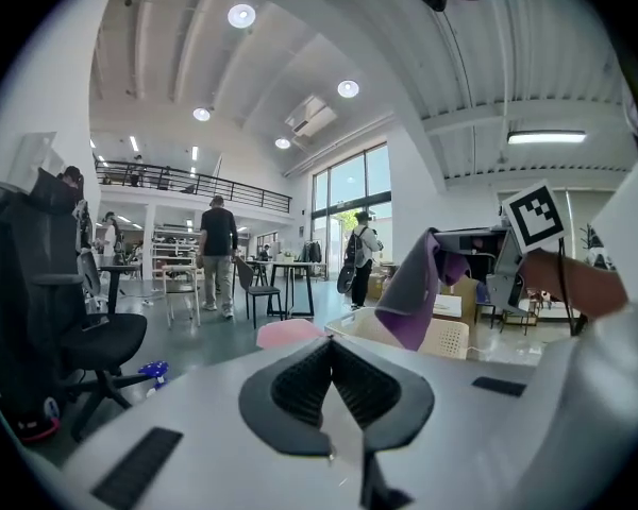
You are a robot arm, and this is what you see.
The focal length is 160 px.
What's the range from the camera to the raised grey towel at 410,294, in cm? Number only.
20

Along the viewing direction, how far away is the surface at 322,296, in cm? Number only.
331

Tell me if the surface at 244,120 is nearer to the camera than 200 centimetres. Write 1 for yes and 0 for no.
0

